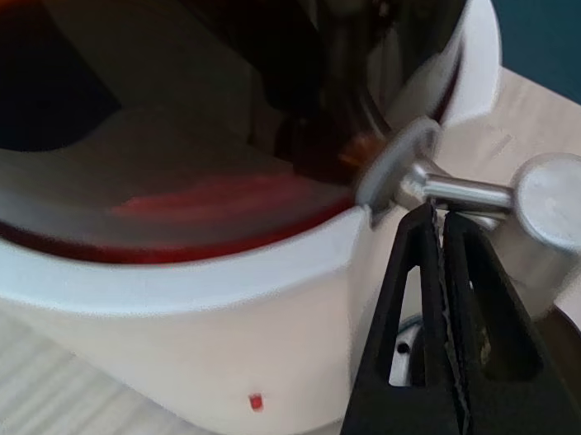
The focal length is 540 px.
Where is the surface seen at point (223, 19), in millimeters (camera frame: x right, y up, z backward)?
(-12, 37, -106)

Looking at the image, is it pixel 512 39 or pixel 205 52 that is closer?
pixel 205 52

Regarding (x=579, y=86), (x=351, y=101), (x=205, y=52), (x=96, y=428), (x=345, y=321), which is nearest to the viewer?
(x=205, y=52)

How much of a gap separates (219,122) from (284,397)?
15.3 centimetres

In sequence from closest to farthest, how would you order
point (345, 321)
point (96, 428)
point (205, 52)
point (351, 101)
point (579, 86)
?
point (205, 52) → point (351, 101) → point (345, 321) → point (96, 428) → point (579, 86)

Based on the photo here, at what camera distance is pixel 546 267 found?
0.112 meters

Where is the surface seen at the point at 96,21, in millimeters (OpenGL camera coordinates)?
(-32, 33, -101)

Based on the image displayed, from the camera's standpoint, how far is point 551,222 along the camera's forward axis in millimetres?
108

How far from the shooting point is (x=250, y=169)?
137mm

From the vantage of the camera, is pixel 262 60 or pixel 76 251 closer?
pixel 262 60

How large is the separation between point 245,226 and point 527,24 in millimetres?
1032

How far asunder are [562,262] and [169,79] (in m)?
0.090

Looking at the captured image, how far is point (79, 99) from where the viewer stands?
0.113 m

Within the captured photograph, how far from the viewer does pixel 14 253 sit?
0.154 meters

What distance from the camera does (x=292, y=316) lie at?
15.9 centimetres

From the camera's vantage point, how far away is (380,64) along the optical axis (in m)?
0.129

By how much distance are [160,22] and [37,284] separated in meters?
0.080

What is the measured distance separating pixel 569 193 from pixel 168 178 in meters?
0.092

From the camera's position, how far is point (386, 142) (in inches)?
5.80

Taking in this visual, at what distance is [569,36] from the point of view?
0.965m

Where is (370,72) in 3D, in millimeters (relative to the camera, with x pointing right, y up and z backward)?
(19, 35, -129)

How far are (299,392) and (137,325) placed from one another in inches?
4.44

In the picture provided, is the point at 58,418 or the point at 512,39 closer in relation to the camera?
the point at 58,418
